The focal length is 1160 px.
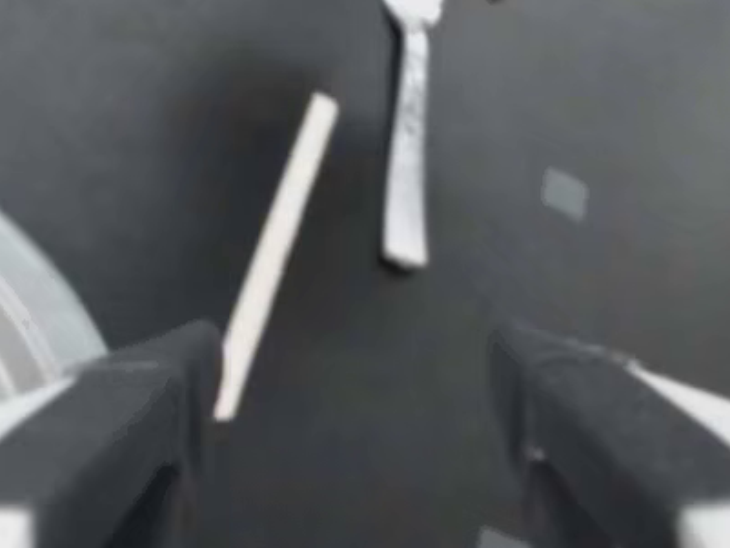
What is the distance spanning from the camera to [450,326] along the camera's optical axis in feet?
1.356

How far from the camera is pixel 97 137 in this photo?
1.287 ft

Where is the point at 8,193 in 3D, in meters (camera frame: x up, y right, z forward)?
(0.025, -0.112, 0.368)

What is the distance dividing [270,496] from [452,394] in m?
0.078

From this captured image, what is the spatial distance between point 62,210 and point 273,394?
9.0cm

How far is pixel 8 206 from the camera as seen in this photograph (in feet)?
1.198

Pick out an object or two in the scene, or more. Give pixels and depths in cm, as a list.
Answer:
- fork [405, 101]: 45.7 cm

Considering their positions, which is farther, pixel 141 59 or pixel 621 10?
pixel 621 10

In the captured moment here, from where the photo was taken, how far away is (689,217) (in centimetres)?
49.0

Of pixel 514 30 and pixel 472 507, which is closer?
pixel 472 507

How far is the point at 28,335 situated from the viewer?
32.7 cm

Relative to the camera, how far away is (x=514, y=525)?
1.259ft

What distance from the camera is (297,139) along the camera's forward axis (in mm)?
425

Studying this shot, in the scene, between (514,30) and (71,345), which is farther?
(514,30)

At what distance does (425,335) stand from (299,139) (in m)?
0.086

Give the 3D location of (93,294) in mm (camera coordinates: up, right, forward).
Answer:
(-6, -84, 362)

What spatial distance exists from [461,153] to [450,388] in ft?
0.339

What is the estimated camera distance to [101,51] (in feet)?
1.343
